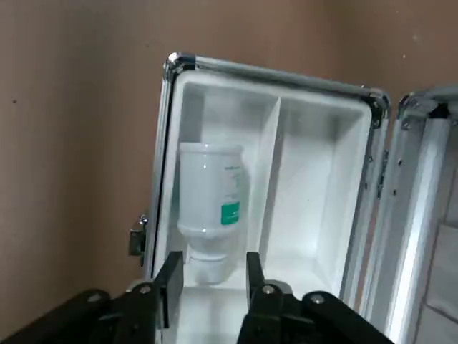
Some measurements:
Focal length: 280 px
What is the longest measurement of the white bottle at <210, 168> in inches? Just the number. 3.8
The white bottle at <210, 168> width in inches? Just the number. 1.6
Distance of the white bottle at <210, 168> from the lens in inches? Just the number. 7.2
